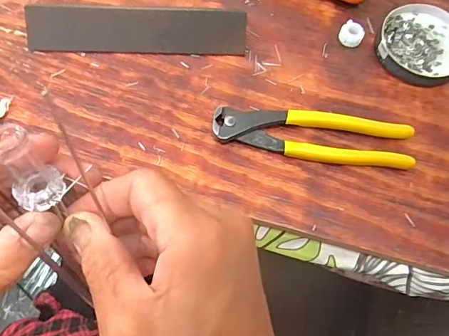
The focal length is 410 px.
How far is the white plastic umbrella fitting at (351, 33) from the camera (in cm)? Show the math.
Edge pixels: (357, 22), (345, 46)
Actual size parallel to the image plane ≈ 2.5 cm
Apparent size = sqrt((357 - 345)^2 + (46 - 22)^2) = 27 px
Distance from the camera = focal length * actual size / apparent size = 410 * 2.5 / 27 = 38.0 cm
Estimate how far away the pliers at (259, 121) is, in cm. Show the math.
Edge pixels: (212, 133), (414, 158)
Actual size parallel to the image plane ≈ 17.0 cm
Apparent size = sqrt((414 - 212)^2 + (158 - 133)^2) = 204 px
Distance from the camera = focal length * actual size / apparent size = 410 * 17.0 / 204 = 34.2 cm
